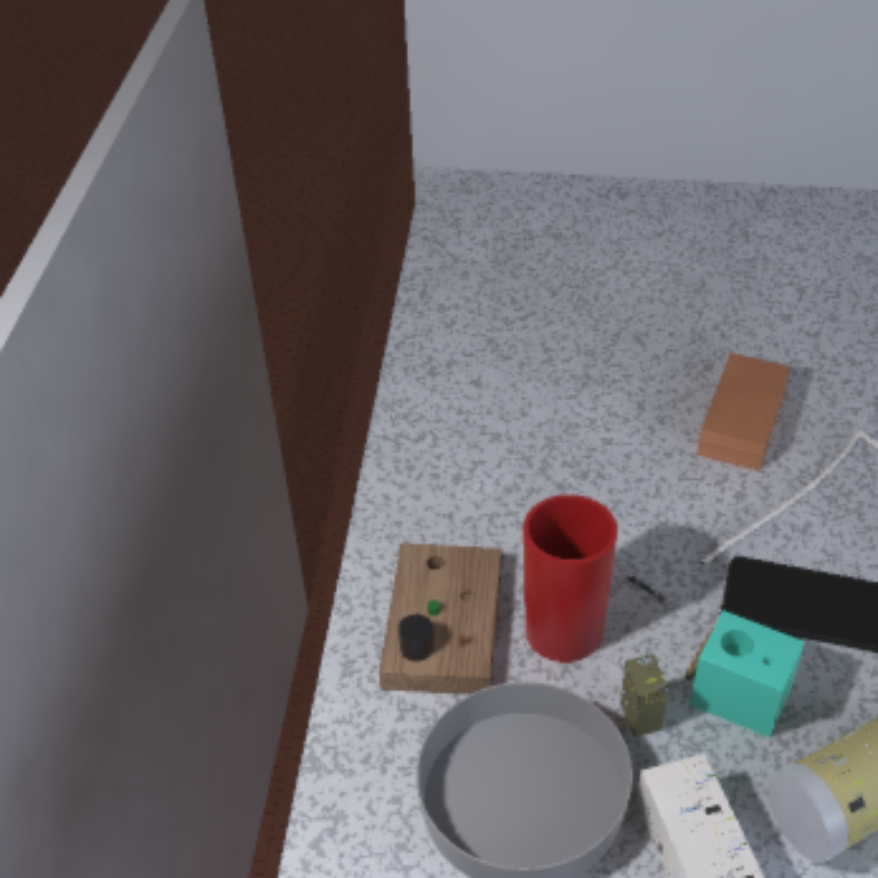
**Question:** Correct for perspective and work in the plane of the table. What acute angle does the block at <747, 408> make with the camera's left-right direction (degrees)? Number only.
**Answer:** 68

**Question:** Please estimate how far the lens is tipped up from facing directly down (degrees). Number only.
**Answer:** 47

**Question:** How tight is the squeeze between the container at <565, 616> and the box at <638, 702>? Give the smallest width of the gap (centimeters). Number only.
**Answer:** 4.6

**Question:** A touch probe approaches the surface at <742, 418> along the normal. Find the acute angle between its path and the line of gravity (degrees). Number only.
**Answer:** 0

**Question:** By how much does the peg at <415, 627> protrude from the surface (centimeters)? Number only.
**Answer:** 2.4

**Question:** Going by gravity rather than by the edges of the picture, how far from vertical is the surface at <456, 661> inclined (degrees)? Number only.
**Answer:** 89

